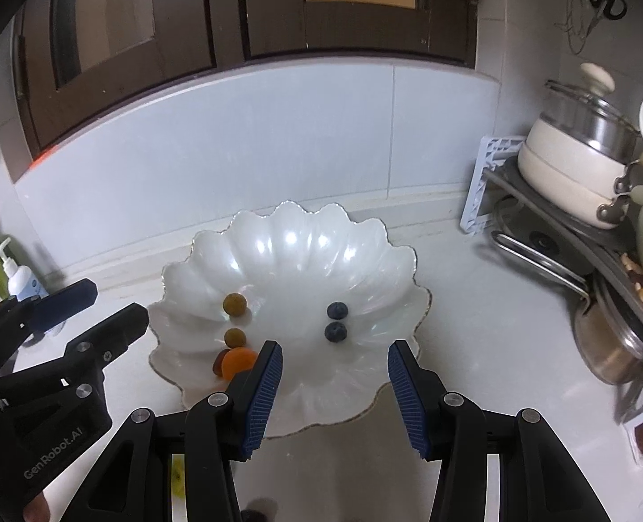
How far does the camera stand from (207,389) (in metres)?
0.22

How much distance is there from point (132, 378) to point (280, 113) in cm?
36.6

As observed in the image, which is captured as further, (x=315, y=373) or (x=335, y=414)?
(x=315, y=373)

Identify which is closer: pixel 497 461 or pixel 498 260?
pixel 497 461

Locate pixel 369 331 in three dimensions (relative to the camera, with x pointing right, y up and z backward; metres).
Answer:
(0.049, -0.072, -0.272)

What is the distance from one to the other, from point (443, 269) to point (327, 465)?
28.3 centimetres

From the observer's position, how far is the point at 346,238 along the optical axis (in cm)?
34.0

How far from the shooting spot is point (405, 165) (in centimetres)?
37.2

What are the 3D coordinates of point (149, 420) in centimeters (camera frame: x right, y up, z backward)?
(-5.4, -4.7, -6.1)

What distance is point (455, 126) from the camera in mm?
336

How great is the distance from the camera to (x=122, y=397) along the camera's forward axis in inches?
9.27

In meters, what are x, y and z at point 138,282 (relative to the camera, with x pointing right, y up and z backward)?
(-0.297, -0.031, -0.375)

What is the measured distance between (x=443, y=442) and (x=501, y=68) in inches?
18.71

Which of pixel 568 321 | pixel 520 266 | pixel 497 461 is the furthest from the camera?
pixel 520 266

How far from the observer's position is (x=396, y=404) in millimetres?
229

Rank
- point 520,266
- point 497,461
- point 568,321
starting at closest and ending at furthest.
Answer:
1. point 497,461
2. point 568,321
3. point 520,266

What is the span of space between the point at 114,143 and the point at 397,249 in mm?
373

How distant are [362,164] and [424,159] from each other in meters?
0.10

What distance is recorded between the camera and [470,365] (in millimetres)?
247

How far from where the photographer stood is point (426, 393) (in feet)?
0.25

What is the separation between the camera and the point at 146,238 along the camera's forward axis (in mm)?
353

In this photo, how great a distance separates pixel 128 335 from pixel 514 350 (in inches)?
14.07

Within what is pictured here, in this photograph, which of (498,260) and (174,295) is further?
(498,260)
